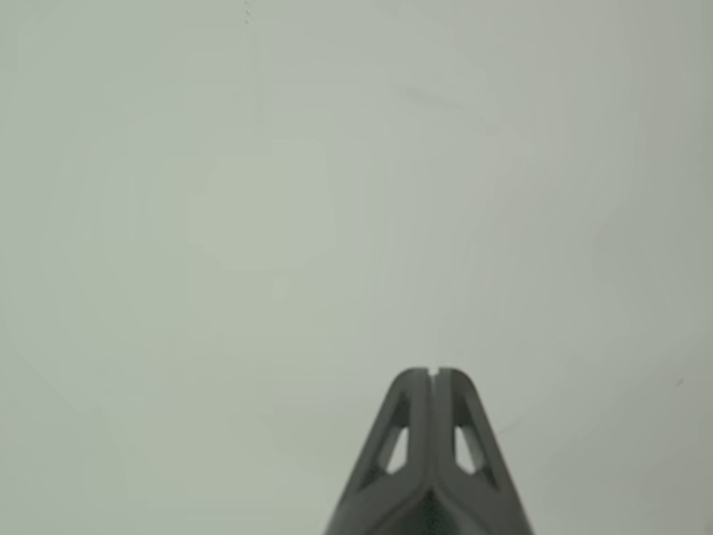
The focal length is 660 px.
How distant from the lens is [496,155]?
1.731 ft

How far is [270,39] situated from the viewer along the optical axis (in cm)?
51.1

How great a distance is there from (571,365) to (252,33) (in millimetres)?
391

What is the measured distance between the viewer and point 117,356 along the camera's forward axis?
2.048 feet

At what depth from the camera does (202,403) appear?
0.64 m

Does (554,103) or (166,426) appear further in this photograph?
(166,426)

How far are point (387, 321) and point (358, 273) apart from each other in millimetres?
53

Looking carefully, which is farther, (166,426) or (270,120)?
(166,426)

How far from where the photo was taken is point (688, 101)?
500mm

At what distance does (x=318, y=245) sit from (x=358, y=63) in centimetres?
15.0

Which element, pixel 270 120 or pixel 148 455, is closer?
pixel 270 120

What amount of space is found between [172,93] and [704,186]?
43.4cm

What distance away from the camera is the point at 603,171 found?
525 millimetres

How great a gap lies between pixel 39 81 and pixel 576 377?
1.681ft

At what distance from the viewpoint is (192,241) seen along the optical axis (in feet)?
1.89

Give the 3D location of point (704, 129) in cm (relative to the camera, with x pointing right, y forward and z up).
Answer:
(27.9, 50.7, 11.3)

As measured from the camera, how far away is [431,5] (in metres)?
0.49

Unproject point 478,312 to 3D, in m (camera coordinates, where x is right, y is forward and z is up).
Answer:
(0.108, 0.581, -0.040)

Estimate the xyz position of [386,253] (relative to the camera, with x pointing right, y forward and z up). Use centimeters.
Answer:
(2.4, 56.6, 1.1)

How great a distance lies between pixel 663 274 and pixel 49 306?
54.7cm

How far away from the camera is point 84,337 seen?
61.8cm
